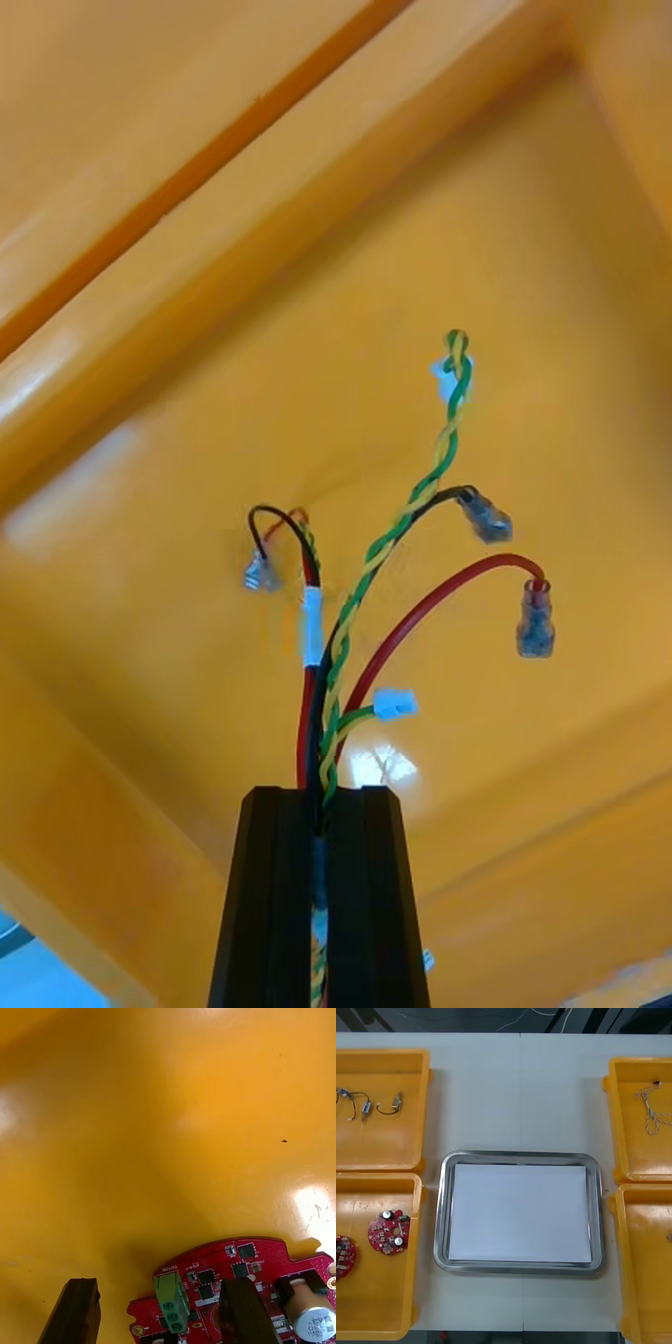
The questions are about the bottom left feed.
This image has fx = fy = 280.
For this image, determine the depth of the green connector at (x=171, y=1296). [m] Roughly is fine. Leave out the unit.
0.10

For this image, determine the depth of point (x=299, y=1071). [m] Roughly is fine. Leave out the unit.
0.08

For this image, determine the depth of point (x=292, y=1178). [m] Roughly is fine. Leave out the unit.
0.10

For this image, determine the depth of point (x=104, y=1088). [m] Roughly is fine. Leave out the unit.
0.08

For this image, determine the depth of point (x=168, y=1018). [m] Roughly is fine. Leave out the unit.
0.07

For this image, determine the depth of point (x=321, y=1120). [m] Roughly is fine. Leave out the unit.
0.09

